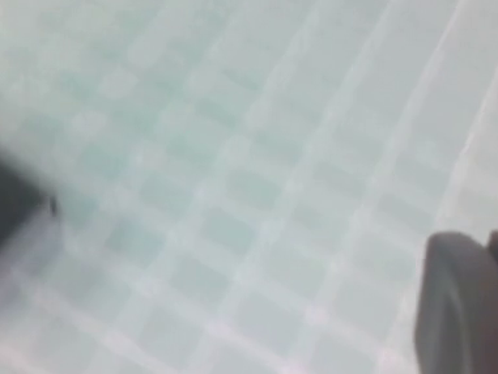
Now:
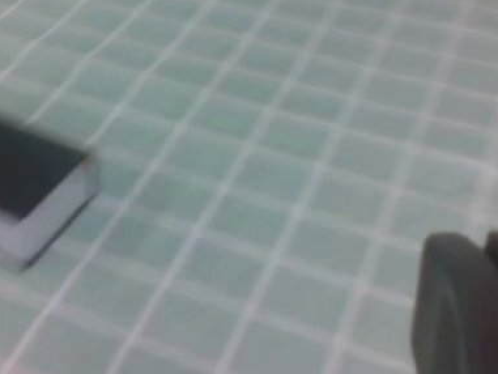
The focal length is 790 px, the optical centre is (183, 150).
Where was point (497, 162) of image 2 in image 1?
hidden
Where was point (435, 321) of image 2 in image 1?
on the gripper
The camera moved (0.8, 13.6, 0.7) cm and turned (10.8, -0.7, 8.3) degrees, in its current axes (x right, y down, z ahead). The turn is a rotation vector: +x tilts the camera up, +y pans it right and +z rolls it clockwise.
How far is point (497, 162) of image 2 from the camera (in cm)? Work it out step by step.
Match in image 1: hidden, so can't triangulate
Depth by eye ≈ 51.2 cm
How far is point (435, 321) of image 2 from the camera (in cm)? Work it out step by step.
Match in image 1: it moves with the camera, so can't triangulate
Depth by eye ≈ 10.1 cm
